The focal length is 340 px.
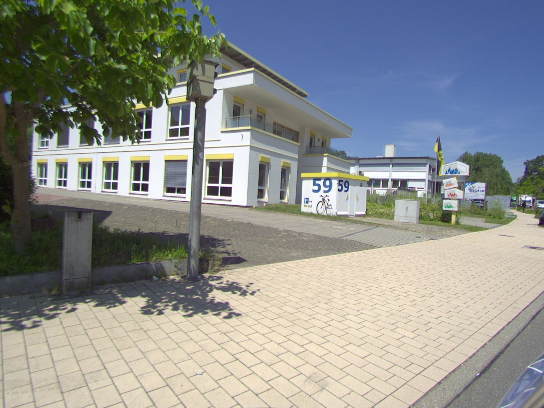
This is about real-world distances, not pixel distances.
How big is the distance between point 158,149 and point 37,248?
18.8 m

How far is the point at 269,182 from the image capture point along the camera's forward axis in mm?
20427

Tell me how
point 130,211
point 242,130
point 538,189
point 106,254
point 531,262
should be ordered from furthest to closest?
1. point 538,189
2. point 242,130
3. point 130,211
4. point 531,262
5. point 106,254

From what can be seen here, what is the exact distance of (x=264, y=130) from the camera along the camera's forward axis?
19.6m

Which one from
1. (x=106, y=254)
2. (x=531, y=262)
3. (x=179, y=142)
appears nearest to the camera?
(x=106, y=254)

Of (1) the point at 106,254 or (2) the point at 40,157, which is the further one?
(2) the point at 40,157

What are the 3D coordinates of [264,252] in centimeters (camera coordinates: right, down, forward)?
(-18, 104, 754)

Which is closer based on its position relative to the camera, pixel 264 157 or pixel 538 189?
pixel 264 157

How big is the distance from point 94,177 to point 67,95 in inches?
1023

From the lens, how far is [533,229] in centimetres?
1716

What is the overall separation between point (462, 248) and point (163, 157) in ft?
60.7

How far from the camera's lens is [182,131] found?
2375 cm

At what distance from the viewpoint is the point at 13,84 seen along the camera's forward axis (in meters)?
3.69

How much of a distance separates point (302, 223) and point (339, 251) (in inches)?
210

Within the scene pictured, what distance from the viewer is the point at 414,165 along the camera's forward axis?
48.6 metres

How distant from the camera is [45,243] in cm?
502

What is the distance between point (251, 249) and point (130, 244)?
2.80 metres

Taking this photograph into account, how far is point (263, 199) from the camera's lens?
20.2 metres

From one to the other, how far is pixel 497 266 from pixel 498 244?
4.26m

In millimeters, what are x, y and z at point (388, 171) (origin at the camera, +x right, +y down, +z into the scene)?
(17386, -4659, 50475)

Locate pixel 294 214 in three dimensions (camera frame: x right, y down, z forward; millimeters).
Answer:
(1108, 475, 16457)

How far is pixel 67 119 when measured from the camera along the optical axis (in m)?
6.01

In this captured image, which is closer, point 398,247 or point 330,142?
point 398,247
